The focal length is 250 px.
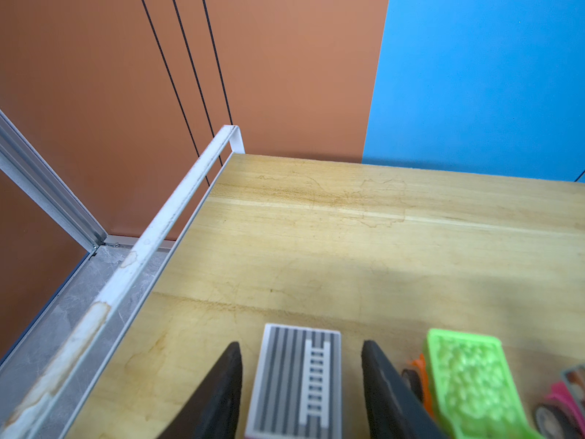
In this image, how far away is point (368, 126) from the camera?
0.345 metres

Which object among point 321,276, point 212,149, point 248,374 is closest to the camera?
point 248,374

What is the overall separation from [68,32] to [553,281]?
1.740 feet

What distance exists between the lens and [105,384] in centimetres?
11.0

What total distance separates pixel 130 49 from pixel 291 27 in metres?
0.214

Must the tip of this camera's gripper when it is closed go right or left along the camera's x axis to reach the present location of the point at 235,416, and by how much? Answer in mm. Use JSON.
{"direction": "left", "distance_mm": 22}

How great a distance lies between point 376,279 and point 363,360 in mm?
49

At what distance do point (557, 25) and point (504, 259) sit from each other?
27.9cm

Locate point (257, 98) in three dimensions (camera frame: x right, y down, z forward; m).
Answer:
(-0.048, -0.158, 0.342)

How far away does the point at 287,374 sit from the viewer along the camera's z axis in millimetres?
76

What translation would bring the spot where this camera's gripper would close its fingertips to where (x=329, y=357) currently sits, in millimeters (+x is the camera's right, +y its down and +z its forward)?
(9, -7, -17)

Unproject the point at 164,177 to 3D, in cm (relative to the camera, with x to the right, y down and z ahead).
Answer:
(-24.2, -7.5, 47.6)

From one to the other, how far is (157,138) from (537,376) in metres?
0.489

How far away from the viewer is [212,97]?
13.78 inches

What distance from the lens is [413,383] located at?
0.093 metres

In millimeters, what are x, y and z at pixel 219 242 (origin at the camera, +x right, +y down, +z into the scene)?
(-45, 13, 155)

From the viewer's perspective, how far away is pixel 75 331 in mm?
100

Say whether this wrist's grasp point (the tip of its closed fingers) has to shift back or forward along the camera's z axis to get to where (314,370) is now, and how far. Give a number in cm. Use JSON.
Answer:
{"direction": "back", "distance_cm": 1.9}

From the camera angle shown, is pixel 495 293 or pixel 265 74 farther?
pixel 265 74

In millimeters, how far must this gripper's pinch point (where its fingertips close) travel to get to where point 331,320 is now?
31

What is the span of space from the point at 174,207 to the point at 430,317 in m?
0.144

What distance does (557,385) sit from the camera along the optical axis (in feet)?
0.297

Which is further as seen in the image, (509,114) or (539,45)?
(509,114)

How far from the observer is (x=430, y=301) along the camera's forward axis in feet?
0.406

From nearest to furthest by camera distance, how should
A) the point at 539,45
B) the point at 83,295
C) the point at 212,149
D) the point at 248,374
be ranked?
the point at 248,374, the point at 212,149, the point at 539,45, the point at 83,295

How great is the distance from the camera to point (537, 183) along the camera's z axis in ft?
0.571

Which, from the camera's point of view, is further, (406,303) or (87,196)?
(87,196)
